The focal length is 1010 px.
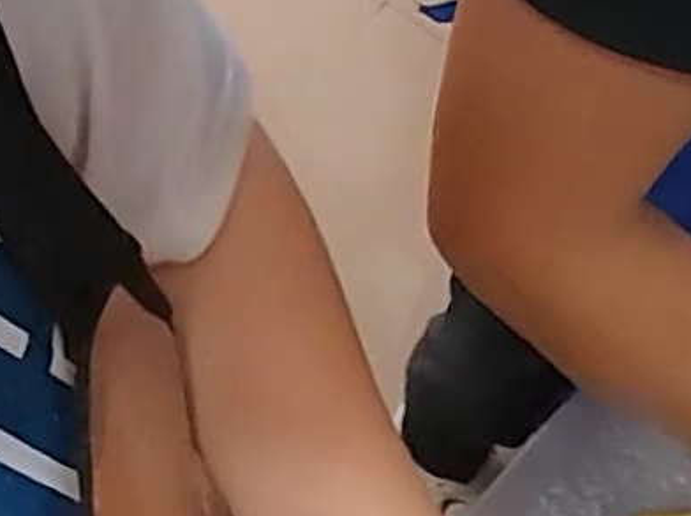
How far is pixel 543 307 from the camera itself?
1.291 ft

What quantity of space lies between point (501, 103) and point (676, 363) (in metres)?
0.127

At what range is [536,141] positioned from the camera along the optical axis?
0.345 metres

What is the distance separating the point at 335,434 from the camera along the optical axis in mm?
351

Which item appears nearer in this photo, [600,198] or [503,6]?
[503,6]

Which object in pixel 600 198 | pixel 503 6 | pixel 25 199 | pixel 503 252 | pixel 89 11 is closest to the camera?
pixel 25 199

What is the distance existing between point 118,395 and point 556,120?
165 millimetres

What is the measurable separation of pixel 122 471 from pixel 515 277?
0.172 meters

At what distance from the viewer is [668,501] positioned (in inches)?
24.24

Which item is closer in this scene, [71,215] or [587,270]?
[71,215]

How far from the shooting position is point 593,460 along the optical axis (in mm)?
628

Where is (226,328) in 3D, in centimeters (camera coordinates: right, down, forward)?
(-4.2, 2.5, 35.5)

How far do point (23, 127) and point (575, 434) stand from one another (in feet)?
1.546

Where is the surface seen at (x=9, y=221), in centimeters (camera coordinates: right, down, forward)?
(-8.1, -0.9, 24.8)

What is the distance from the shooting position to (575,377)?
0.420m

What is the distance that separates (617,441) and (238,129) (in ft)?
1.228

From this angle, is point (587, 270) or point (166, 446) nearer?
point (166, 446)

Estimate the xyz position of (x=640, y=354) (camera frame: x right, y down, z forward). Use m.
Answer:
(0.115, 0.038, 0.387)

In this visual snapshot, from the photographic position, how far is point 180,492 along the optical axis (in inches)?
13.26

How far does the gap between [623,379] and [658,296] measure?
0.143 ft

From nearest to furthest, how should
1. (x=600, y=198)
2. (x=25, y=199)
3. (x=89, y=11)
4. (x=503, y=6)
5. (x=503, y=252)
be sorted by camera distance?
(x=25, y=199)
(x=89, y=11)
(x=503, y=6)
(x=600, y=198)
(x=503, y=252)

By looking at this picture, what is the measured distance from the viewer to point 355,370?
1.206 ft

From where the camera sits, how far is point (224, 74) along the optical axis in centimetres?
36.1
